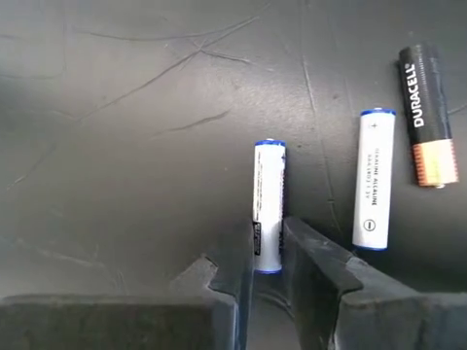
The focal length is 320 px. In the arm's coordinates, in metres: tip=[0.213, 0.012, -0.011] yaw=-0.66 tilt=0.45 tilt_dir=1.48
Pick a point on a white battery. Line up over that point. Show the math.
White battery: at (269, 203)
Going straight down, the gripper lands at: (268, 230)
Gap right in the image ≈ 0.001 m
Gap up in the image ≈ 0.010 m
Image right, in the arm's axes = (cos(yaw), sin(yaw)) = (cos(-0.66), sin(-0.66)) = (0.790, -0.613)
Image up, in the arm's axes = (-sin(yaw), cos(yaw)) = (0.613, 0.790)
Move = gap right · image right + gap up · image up = 0.001 · (0.790, -0.613) + 0.010 · (0.613, 0.790) = (0.007, 0.007) m
New position = tip + move = (0.213, 0.012) + (0.007, 0.007) = (0.220, 0.019) m
Length of the move = √(0.007² + 0.007²) = 0.010 m
Lined up before moving (within 0.02 m)? 0.010 < 0.02, so yes
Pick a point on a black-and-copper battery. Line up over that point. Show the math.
Black-and-copper battery: at (428, 111)
Going straight down, the gripper lands at: (268, 230)
Gap right in the image ≈ 0.050 m
Gap up in the image ≈ 0.039 m
Image right, in the arm's axes = (cos(yaw), sin(yaw)) = (cos(-0.66), sin(-0.66)) = (0.790, -0.613)
Image up, in the arm's axes = (-sin(yaw), cos(yaw)) = (0.613, 0.790)
Move = gap right · image right + gap up · image up = 0.050 · (0.790, -0.613) + 0.039 · (0.613, 0.790) = (0.063, 0.000) m
New position = tip + move = (0.213, 0.012) + (0.063, 0.000) = (0.276, 0.012) m
Length of the move = √(0.063² + 0.000²) = 0.063 m
Lined up before moving (within 0.02 m)? 0.063 ≥ 0.02, so no
